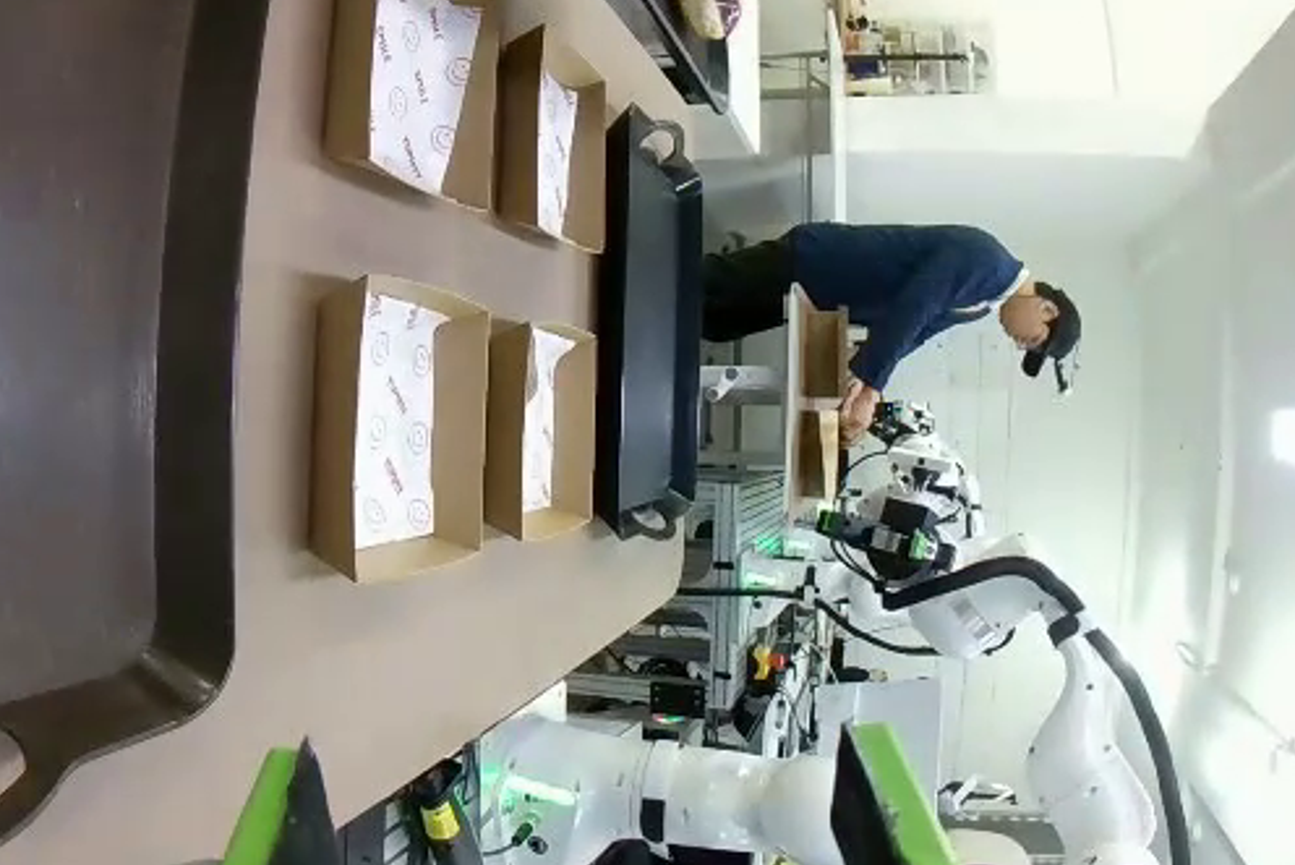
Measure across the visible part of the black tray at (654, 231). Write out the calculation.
Actual size: about 41.2 cm
Edges: (646, 534), (652, 121)
Size in pixels = sqrt((652 - 646)^2 + (534 - 121)^2) = 413 px
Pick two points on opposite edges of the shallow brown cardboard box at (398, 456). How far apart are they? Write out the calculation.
Actual size: about 15.6 cm
Edges: (394, 580), (404, 279)
Size in pixels = sqrt((404 - 394)^2 + (580 - 279)^2) = 301 px
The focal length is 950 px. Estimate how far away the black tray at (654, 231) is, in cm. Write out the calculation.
Distance = focal length * actual size / size in pixels = 950 * 41.2 / 413 = 94.8 cm
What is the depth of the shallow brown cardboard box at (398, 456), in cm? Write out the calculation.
Distance = focal length * actual size / size in pixels = 950 * 15.6 / 301 = 49.2 cm
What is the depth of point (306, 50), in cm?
40.4
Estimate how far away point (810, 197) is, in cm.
406.0
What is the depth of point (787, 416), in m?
2.47
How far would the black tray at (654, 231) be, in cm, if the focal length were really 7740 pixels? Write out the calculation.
Distance = focal length * actual size / size in pixels = 7740 * 41.2 / 413 = 772.1 cm
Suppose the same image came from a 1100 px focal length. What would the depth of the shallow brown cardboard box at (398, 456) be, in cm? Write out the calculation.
Distance = focal length * actual size / size in pixels = 1100 * 15.6 / 301 = 57.0 cm
